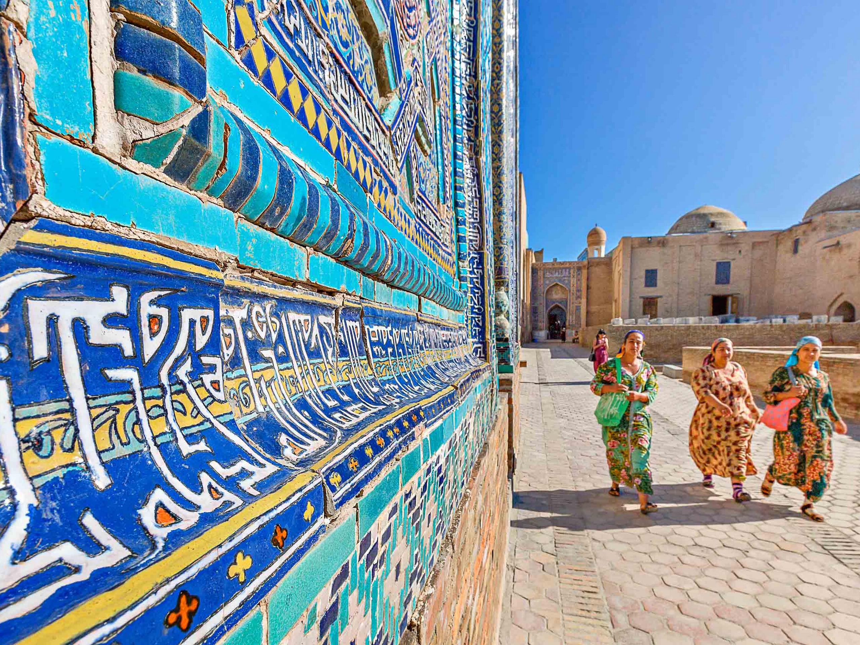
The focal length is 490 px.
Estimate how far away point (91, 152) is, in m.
1.162
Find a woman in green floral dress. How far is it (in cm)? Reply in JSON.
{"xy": [804, 426], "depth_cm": 455.8}
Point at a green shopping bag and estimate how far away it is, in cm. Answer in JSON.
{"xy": [612, 403], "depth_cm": 456.0}
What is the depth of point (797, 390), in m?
4.507
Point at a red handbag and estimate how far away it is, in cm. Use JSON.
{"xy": [781, 409], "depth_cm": 463.7}
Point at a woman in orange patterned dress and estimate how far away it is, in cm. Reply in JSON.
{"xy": [722, 421], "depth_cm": 494.6}
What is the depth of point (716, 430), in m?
4.993
